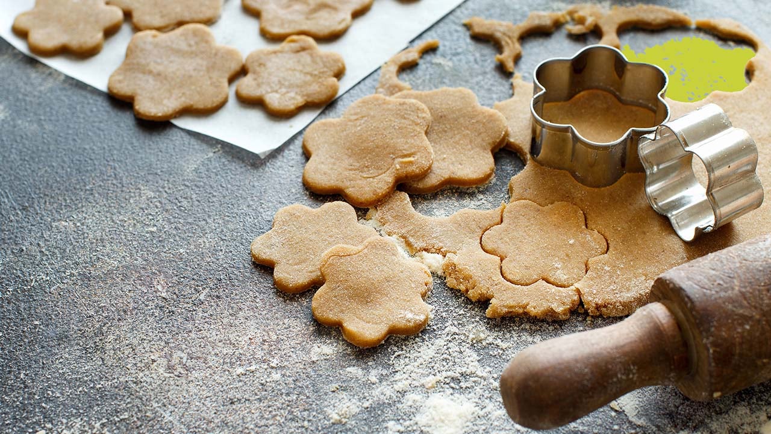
Along the camera's viewing axis, the rolling pin handle is 44 cm out.
The distance separating the rolling pin handle seen at (593,367) and the flower-shaped cookie seen at (175,73) is roughly 32 cm.
The scene depth at the spot at (80,22) is 67 cm.
The scene depth at the flower-shaped cookie seen at (175,73) is 63 cm.
From the spot at (294,193) to the spot at (600,80) it is 18 cm.
In this image, the depth of the spot at (294,193) is roughly 57 cm.
Between the spot at (80,22) and the spot at (118,137), the distance is 11 cm.
